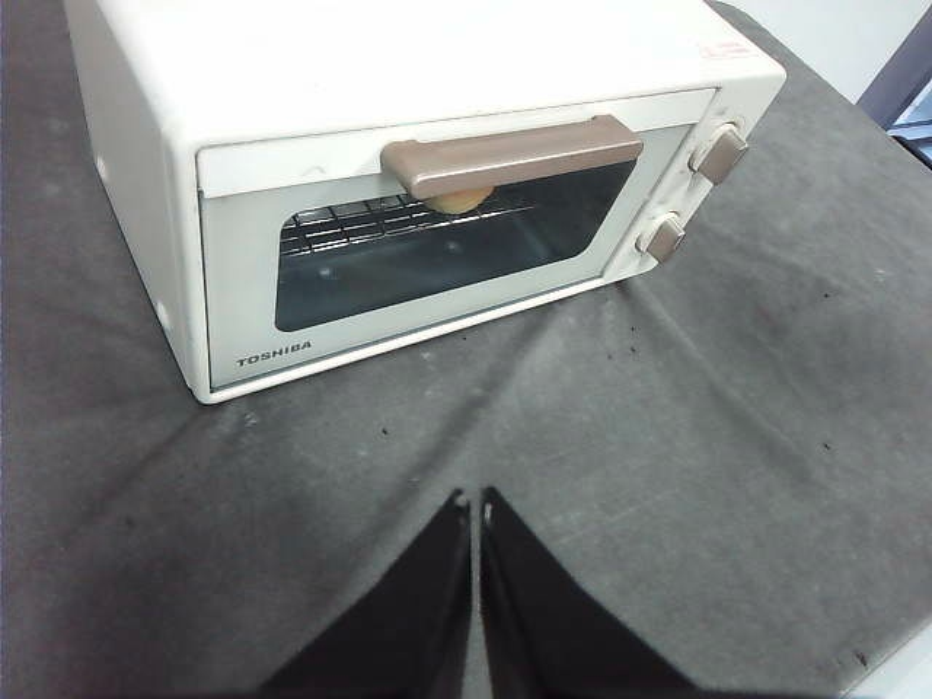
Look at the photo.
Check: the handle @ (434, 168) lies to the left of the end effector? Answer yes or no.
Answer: yes
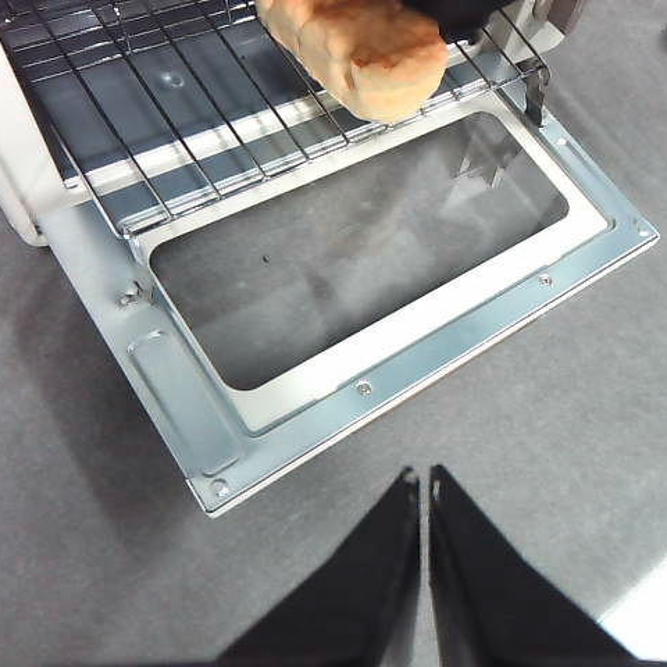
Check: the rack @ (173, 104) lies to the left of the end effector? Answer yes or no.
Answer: yes
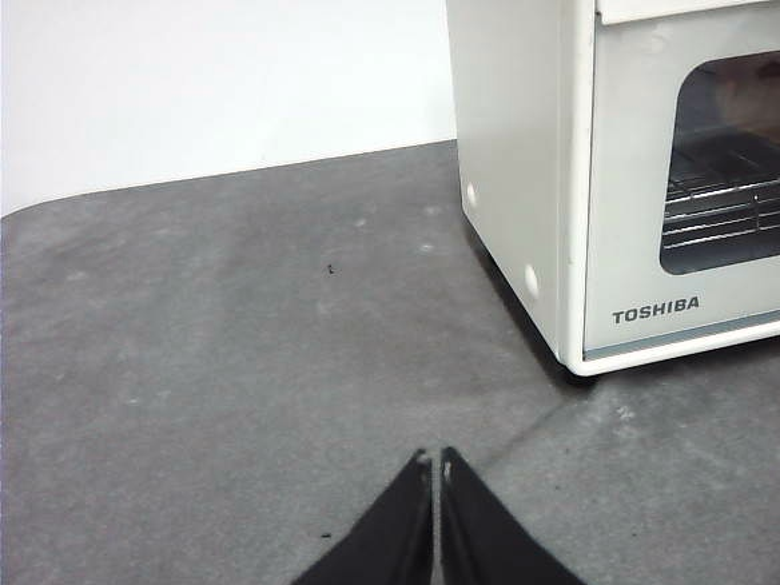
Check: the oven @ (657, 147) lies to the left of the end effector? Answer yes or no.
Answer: no
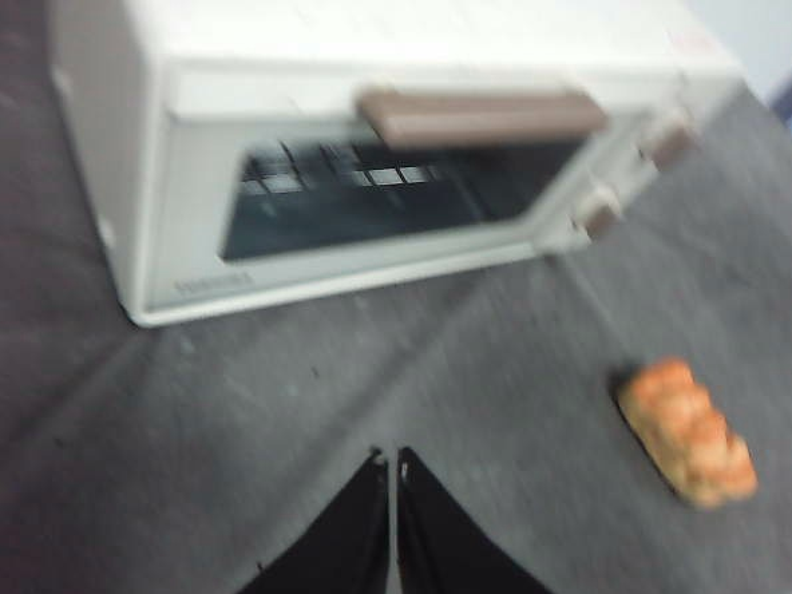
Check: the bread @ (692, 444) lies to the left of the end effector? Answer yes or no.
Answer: no
